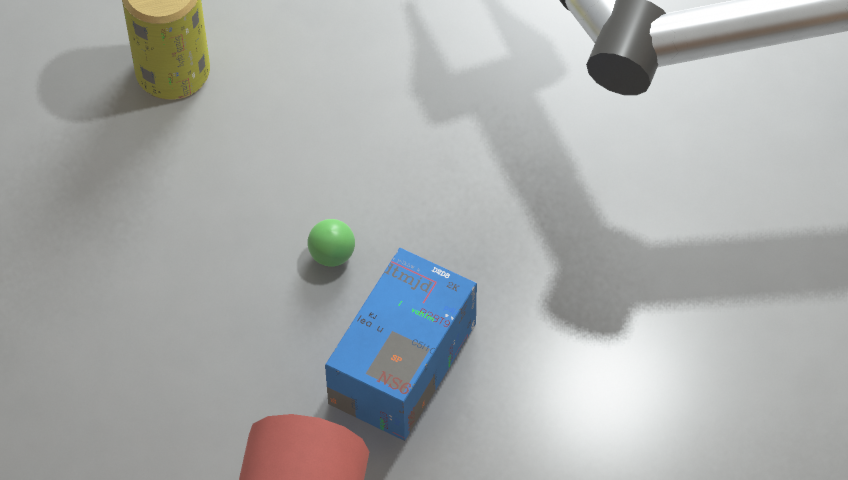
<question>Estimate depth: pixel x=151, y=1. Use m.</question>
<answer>around 2.17 meters</answer>
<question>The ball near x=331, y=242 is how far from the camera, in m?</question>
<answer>around 2.15 meters</answer>
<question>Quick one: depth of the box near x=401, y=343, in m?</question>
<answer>around 2.07 meters</answer>
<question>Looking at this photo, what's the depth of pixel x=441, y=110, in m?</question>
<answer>around 2.26 meters</answer>
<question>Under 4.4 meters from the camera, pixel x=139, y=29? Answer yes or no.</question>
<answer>yes</answer>
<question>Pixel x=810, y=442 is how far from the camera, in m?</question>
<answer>around 2.10 meters</answer>
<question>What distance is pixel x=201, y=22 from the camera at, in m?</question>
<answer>around 2.21 meters</answer>
